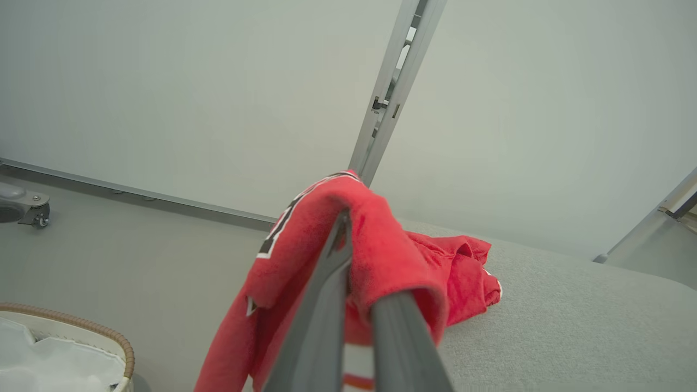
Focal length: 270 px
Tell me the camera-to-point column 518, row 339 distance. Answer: Depth: 34.4 cm.
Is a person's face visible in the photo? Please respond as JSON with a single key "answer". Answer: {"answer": "no"}
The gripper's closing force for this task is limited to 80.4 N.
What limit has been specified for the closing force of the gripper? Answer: 80.4 N
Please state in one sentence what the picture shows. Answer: The picture shows a gripper holding a red piece of fabric with white and black markings in front of pale panels.
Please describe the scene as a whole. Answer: A grey gripper grasps a red fabric item, part of which rests on a light grey surface. Behind it stand pale panels with metal framing. At the lower left is a container with a brown rim and white material inside, and a caster wheel is visible near the left edge.
